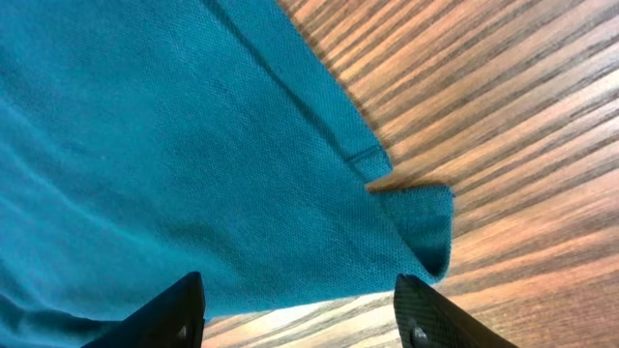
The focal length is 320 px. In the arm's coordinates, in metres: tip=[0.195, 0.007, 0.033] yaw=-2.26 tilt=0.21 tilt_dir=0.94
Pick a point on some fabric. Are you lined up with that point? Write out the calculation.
Fabric: pixel (191, 154)
Where the gripper would land: (327, 215)
Offset right in the picture: about -0.062 m
Offset up in the picture: about 0.020 m
Picture right, in the arm's axes = (cos(yaw), sin(yaw)) = (cos(-2.26), sin(-2.26)) = (-0.636, -0.772)
Picture up, in the arm's axes = (-sin(yaw), cos(yaw)) = (0.772, -0.636)
Move = offset right * picture right + offset up * picture up = -0.062 * (-0.636, -0.772) + 0.020 * (0.772, -0.636) = (0.055, 0.035) m
Goal = tip + move = (0.195, 0.007) + (0.055, 0.035) = (0.250, 0.042) m
Length of the move = sqrt(0.055^2 + 0.035^2) = 0.065 m
Lined up (within 0.02 m)? 0.065 >= 0.02, so no
